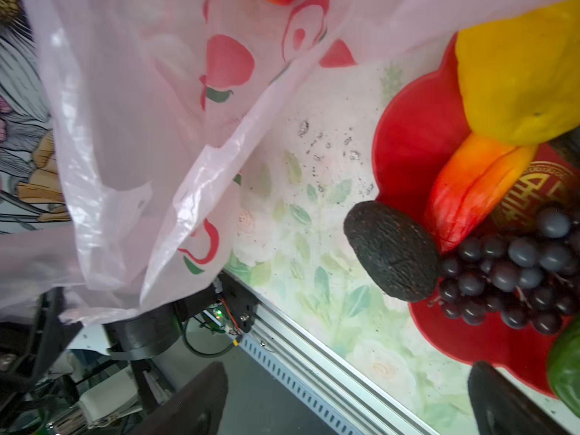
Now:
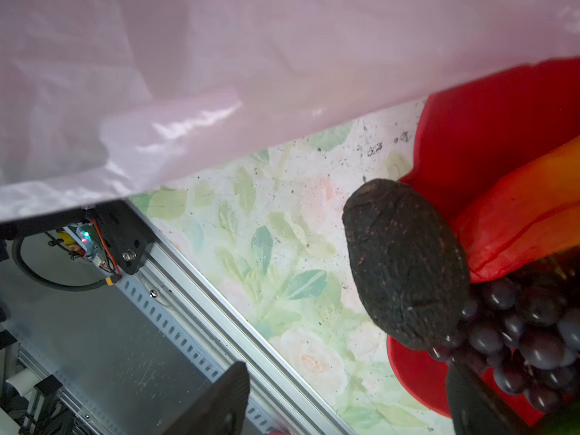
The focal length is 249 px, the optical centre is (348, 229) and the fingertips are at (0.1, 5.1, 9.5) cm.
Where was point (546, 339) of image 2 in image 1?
[501, 265]
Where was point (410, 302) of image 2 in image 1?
[389, 263]
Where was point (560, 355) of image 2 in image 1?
[516, 274]
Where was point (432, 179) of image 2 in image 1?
[395, 193]
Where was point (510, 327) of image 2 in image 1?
[485, 270]
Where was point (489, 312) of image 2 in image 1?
[470, 266]
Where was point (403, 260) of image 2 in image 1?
[374, 239]
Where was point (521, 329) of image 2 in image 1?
[490, 268]
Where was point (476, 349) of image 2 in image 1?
[467, 295]
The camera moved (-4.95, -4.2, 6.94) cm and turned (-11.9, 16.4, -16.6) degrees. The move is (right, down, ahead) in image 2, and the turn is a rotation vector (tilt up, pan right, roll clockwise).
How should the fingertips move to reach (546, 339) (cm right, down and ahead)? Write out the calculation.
Match in image 1: (501, 265)
Lens distortion: small
With the camera's turn undone = (501, 265) rotated by (11.9, -16.4, 16.6) degrees = (407, 239)
Parallax in x = 407 − 546 = -139 px
Pixels from centre = 407 − 348 = 59 px
Depth = (focal length × move right − pixels from centre × move ahead) ÷ parallax = (249 × (-4.95) − 59 × 6.94) ÷ (-139) = (-1232.55 − 409.46) ÷ (-139) = -1642.01 ÷ (-139) = 11.8 cm
Right of the camera ≈ 9.4 cm
Down from the camera ≈ 4.8 cm
From the fingertips = (right, down, depth) − fingertips = (9.4, 4.8, 11.8) − (0.1, 5.1, 9.5) = (9.3, -0.3, 2.3) cm
Would the fingertips close on that exact spot? no
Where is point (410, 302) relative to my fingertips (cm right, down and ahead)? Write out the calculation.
Match in image 1: (389, 263)
Lens distortion: small
With the camera's turn undone = (389, 263) rotated by (11.9, -16.4, 16.6) degrees = (314, 211)
Parallax in x = 314 − 410 = -96 px
Pixels from centre = 314 − 348 = -34 px
Depth = (focal length × move right − pixels from centre × move ahead) ÷ parallax = (249 × (-4.95) − (-34) × 6.94) ÷ (-96) = (-1232.55 − (-235.96)) ÷ (-96) = -996.59 ÷ (-96) = 10.4 cm
Right of the camera ≈ 2.6 cm
Down from the camera ≈ 2.8 cm
From the fingertips = (right, down, depth) − fingertips = (2.6, 2.8, 10.4) − (0.1, 5.1, 9.5) = (2.5, -2.3, 0.9) cm
Would the fingertips close on that exact spot? no
